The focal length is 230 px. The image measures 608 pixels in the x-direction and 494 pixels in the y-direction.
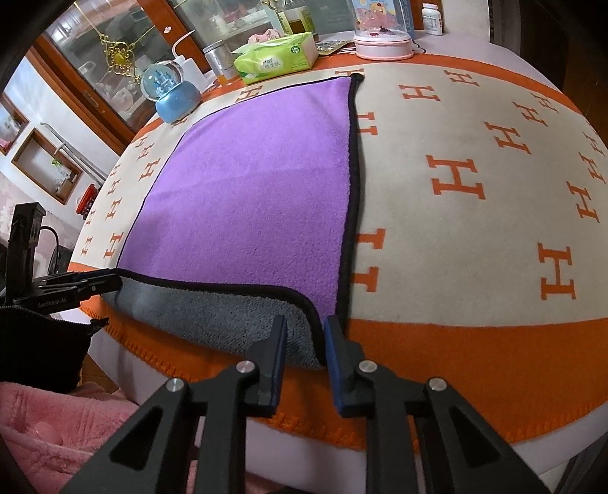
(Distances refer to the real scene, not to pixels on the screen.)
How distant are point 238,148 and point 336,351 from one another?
241 millimetres

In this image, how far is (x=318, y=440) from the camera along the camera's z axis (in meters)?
0.11

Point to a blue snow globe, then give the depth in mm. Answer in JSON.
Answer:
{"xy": [171, 93], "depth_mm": 321}

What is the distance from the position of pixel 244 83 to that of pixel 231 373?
1.557ft

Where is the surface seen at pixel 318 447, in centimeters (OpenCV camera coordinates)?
(0.8, 11.5, 11.0)

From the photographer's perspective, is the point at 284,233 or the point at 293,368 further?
the point at 284,233

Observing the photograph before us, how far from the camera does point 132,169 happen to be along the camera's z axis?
36.8 cm

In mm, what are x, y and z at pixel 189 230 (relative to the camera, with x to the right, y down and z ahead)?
(-113, -31, 208)

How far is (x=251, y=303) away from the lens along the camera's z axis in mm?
148

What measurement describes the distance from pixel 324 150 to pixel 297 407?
0.20m

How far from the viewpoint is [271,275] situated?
0.16 m

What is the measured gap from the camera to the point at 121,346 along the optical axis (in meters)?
0.19

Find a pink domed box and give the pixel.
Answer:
(382, 40)

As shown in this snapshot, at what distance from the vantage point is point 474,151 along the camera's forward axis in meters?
0.15

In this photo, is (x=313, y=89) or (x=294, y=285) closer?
(x=294, y=285)

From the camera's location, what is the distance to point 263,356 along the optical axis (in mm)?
86

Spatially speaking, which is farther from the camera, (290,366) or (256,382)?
(290,366)

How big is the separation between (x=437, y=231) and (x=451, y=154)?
0.09 metres

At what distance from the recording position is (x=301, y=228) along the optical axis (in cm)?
16.8
